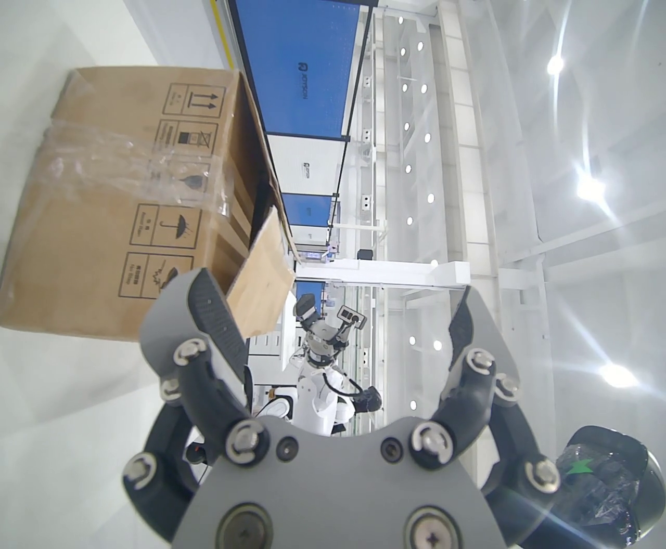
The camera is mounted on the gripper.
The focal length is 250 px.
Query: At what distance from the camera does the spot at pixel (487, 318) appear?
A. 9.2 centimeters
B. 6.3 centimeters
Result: A
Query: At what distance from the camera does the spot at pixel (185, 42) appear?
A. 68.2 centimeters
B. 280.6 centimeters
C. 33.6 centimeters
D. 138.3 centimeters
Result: D
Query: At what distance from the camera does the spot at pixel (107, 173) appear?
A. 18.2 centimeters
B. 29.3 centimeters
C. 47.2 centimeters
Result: A
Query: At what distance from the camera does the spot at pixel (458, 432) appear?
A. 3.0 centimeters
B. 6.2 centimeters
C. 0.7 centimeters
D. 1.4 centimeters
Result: B
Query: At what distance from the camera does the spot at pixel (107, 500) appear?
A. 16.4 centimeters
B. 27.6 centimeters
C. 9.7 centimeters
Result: B
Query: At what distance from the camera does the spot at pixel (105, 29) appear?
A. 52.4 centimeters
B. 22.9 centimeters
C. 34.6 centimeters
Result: B
